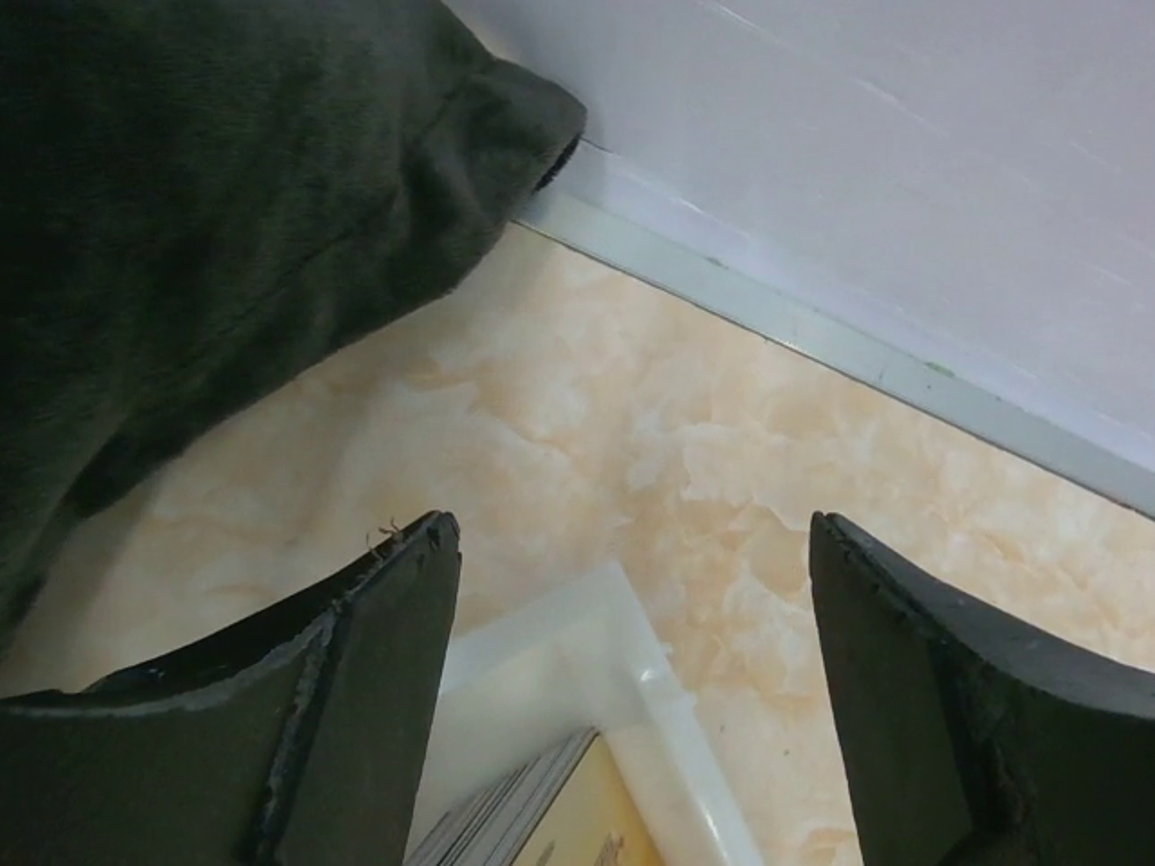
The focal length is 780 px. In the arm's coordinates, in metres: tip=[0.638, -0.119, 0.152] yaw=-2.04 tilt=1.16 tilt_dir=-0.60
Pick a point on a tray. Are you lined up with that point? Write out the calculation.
Tray: at (648, 686)
Spot straight below the gripper: (523, 585)
Offset right in the image ≈ 0.045 m
Offset up in the image ≈ -0.033 m
Image right, in the arm's axes = (cos(yaw), sin(yaw)) = (cos(-2.04), sin(-2.04)) = (-0.452, -0.892)
Image up, in the arm's axes = (-sin(yaw), cos(yaw)) = (0.892, -0.452)
Move = offset right × image right + offset up × image up = 0.045 × (-0.452, -0.892) + (-0.033) × (0.892, -0.452) = (-0.050, -0.025) m
Target = tip + move = (0.638, -0.119) + (-0.050, -0.025) = (0.588, -0.144) m
Length of the move = √((-0.050)² + (-0.025)²) = 0.056 m
Lined up (within 0.02 m)? 0.056 ≥ 0.02, so no
